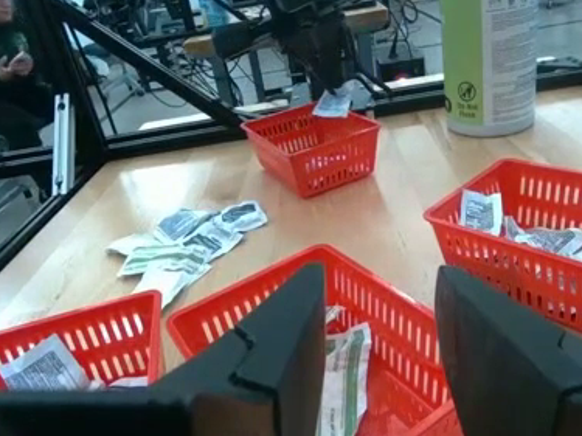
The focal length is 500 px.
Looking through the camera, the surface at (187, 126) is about 30.3 inches away.
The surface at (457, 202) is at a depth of 13.9 inches.
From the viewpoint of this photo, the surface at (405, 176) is 20.6 inches away.
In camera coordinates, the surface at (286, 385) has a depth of 2.5 inches.
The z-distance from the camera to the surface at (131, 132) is 30.9 inches.
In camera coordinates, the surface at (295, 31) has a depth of 19.4 inches.
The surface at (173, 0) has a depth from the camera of 82.1 inches.
